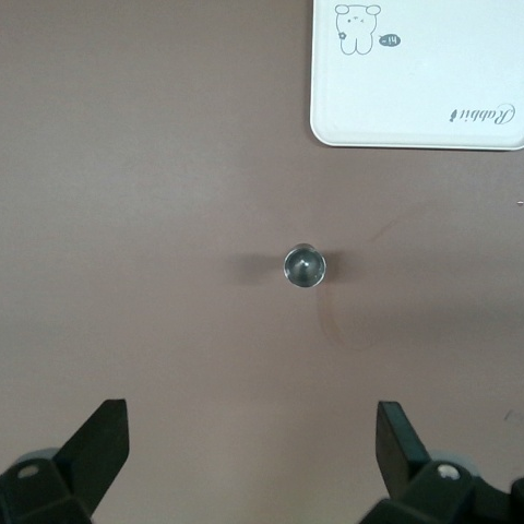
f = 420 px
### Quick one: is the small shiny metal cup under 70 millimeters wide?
yes

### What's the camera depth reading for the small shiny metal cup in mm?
~490 millimeters

